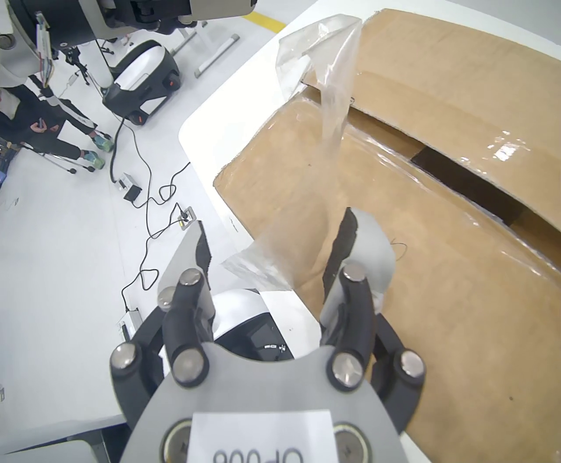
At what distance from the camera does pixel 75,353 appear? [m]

The camera is 1.331 meters from pixel 75,353.

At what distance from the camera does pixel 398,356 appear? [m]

The camera is 0.068 meters from pixel 398,356.

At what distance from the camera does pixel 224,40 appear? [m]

The camera is 1.764 meters from pixel 224,40.

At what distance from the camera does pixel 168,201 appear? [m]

The camera is 1.409 meters from pixel 168,201.

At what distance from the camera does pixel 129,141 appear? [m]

The camera is 1.837 meters from pixel 129,141.

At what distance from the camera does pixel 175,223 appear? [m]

The camera is 1.322 meters from pixel 175,223.

